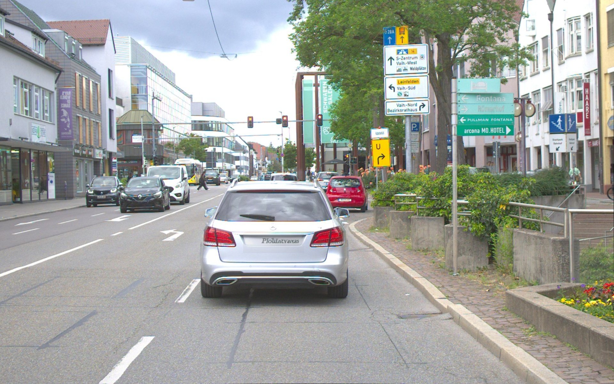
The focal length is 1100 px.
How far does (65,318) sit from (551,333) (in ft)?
17.0

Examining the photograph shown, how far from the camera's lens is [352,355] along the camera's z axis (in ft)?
31.0

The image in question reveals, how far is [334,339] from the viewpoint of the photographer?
34.1 feet

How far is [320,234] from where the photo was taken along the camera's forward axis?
12477 mm

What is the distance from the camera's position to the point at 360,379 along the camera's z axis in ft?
27.2

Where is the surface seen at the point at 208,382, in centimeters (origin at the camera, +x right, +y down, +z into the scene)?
(-73, 145, 826)

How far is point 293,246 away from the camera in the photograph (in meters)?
12.5

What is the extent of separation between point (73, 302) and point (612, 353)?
23.6 feet

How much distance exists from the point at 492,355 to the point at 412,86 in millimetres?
27600

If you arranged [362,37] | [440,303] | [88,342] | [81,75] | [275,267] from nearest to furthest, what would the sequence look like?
[88,342] → [275,267] → [440,303] → [362,37] → [81,75]

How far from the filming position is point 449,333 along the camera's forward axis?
35.2 ft

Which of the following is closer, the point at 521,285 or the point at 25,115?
the point at 521,285

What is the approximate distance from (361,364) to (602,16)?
56.8 metres

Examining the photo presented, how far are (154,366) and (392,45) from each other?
35.3 m

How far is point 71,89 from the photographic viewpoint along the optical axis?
66.7 m

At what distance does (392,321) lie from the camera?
12025 mm

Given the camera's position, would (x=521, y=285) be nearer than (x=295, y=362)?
No

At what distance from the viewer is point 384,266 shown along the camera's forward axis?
18684 millimetres

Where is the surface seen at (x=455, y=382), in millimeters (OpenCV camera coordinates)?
(1146, 1465, 8323)

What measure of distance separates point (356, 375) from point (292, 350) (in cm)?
135

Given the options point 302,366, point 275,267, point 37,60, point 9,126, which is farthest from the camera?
point 37,60

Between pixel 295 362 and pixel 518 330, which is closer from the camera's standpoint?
pixel 295 362

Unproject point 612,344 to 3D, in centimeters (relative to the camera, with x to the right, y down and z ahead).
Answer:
(225, 114, 800)
